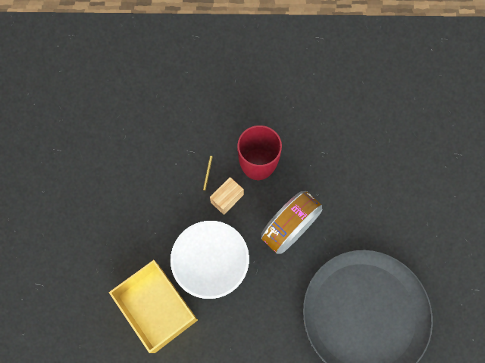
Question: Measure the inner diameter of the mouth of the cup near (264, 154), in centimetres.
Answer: 5.3

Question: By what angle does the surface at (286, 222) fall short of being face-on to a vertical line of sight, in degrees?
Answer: 20

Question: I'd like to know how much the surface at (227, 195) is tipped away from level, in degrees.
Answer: 0

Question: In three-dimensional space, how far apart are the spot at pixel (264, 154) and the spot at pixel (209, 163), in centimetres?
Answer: 8.0

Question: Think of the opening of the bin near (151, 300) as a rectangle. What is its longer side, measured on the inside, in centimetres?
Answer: 8.5

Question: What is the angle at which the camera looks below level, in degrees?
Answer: 72

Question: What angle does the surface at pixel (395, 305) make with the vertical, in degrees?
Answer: 90

